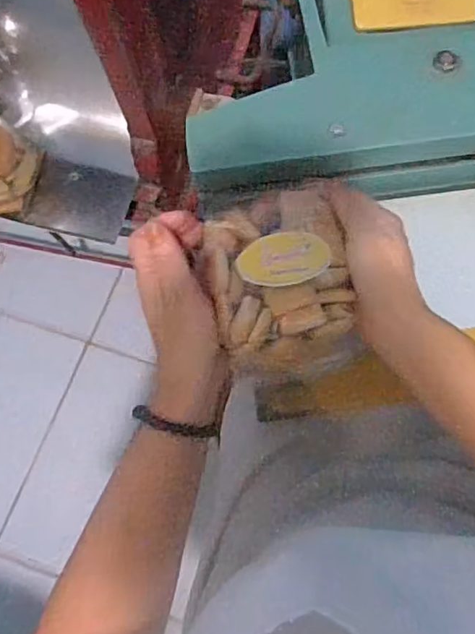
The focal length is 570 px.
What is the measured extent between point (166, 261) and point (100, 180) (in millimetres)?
393

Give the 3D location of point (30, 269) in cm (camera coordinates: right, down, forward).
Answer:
(-43.8, -11.9, 128.2)

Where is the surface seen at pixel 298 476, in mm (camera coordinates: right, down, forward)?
(63, 147, 583)

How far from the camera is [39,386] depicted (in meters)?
1.240

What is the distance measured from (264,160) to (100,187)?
363 mm

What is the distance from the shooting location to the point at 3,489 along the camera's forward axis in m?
1.203

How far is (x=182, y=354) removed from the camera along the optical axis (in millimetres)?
404

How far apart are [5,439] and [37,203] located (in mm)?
659

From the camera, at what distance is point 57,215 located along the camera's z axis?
737mm

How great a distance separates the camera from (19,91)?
2.390 ft

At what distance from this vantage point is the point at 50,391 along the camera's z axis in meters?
1.236

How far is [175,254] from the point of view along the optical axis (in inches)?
15.93

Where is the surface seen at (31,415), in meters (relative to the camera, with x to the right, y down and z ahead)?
(-0.401, 0.177, 1.233)

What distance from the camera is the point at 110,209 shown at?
75.8 centimetres

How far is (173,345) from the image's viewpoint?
1.326 ft
